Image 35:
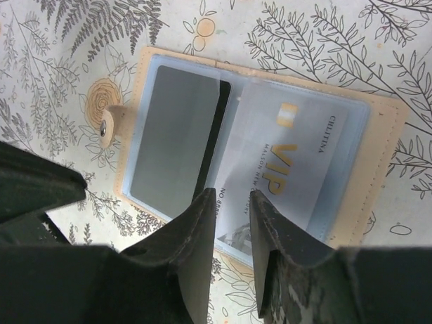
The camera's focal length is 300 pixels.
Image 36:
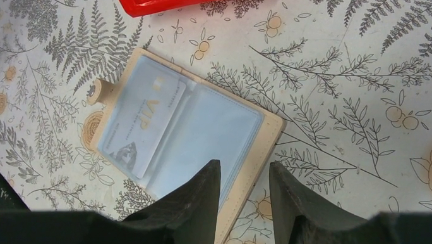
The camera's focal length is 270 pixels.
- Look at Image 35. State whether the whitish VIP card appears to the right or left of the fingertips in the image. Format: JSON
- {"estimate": "right"}
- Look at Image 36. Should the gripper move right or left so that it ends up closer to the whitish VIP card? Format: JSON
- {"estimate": "left"}
